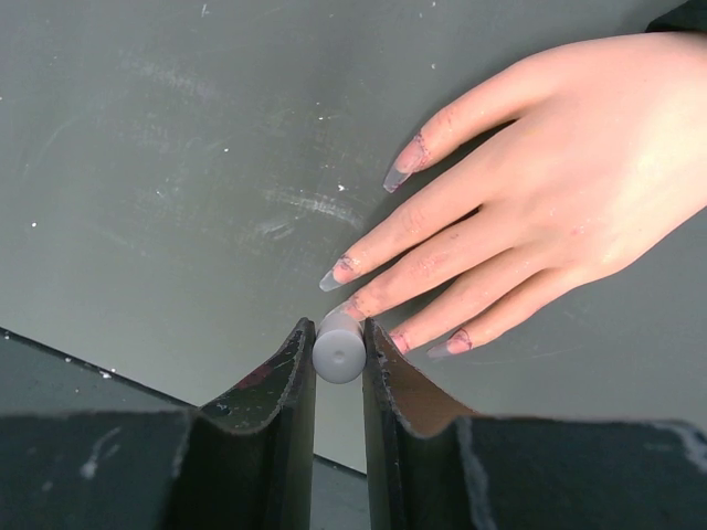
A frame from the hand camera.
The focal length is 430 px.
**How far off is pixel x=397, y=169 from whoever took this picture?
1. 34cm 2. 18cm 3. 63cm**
2

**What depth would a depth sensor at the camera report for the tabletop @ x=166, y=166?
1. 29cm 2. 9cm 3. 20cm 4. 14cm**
3

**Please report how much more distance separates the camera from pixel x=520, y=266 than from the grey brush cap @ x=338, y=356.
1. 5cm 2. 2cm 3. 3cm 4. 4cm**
1

